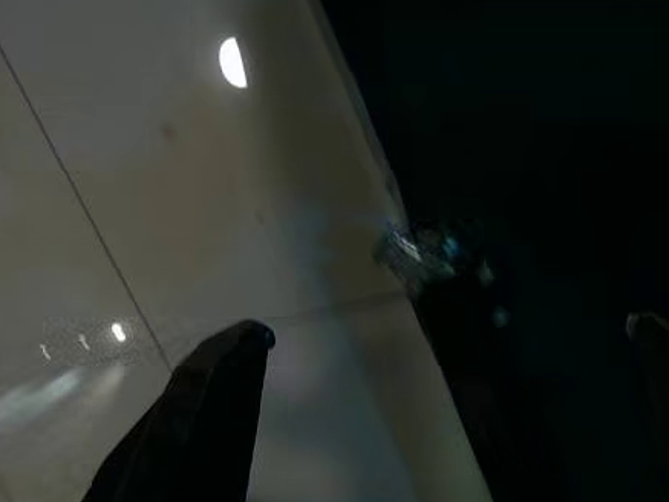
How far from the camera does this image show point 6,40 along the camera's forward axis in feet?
2.910

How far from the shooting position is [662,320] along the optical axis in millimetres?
104

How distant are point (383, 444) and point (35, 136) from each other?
641 millimetres

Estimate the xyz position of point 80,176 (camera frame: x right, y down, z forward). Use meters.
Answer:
(-0.350, -0.103, 0.898)

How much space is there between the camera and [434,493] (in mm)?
826

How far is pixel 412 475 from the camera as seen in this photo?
2.728 feet

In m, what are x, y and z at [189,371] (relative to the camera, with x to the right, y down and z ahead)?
(-0.021, 0.018, 0.095)

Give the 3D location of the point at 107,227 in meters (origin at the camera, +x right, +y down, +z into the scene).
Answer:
(-0.314, -0.033, 0.902)

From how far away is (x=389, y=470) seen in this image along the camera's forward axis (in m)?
0.842

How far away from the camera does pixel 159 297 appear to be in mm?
904

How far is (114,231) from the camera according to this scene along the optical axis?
0.901 metres

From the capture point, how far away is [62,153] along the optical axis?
0.899m

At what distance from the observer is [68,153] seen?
0.896m
